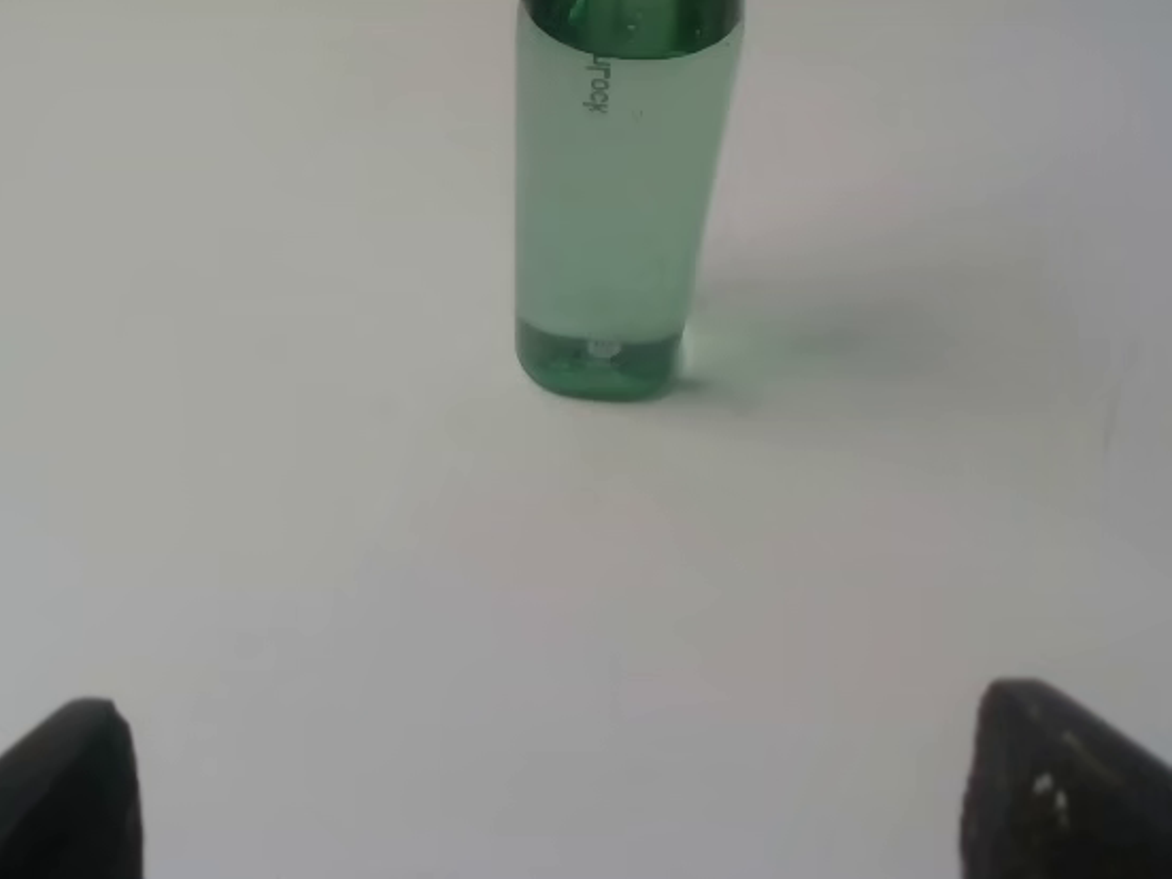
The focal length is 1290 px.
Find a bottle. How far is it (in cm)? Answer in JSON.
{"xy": [620, 205], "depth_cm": 38.5}
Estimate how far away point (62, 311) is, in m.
0.494
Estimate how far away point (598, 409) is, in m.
0.462
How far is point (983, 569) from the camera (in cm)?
42.1
